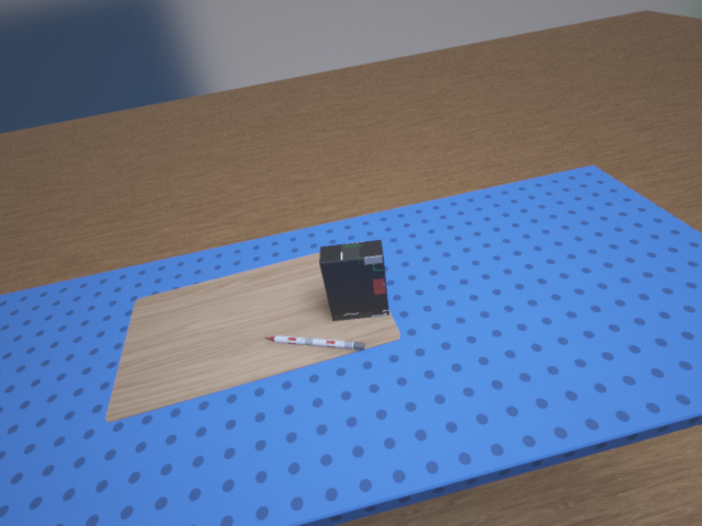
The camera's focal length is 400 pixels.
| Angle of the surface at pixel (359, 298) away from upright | 0 degrees |
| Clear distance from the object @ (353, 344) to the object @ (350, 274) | 3.8 cm |
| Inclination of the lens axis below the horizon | 39 degrees |
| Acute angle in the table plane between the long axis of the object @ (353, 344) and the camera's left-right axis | 12 degrees |
